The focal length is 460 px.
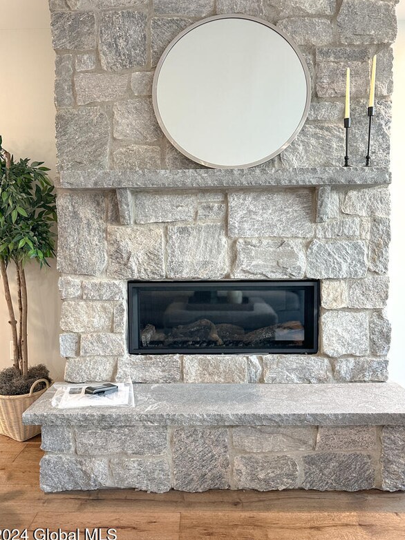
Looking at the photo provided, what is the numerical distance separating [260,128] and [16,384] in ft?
6.34

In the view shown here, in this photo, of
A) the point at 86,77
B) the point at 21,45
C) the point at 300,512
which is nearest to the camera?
the point at 300,512

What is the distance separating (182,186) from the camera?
219cm

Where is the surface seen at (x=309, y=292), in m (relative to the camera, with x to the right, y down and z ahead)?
(0.56, 0.12, 2.45)

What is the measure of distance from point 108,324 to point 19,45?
183 cm

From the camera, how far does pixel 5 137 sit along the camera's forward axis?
9.42 ft

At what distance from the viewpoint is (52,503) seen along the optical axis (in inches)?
78.8

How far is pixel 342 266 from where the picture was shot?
235 cm

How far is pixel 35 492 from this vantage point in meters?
2.10

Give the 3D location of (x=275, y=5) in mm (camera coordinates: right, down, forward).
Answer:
(353, -1283, 2234)

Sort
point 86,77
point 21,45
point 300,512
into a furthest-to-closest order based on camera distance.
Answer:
point 21,45 > point 86,77 > point 300,512

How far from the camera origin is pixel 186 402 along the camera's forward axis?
212 cm

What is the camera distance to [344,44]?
7.36 ft

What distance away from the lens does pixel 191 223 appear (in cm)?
234

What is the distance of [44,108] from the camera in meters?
2.84

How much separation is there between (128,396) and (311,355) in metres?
0.95

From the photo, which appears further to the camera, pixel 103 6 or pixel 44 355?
pixel 44 355

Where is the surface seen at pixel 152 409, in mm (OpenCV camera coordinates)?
(-222, 617, 2053)

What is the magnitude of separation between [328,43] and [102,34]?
3.61 ft

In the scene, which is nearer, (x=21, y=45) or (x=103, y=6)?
(x=103, y=6)

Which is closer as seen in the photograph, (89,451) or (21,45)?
(89,451)

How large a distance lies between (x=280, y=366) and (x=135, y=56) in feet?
5.63

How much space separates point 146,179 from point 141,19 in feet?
2.64
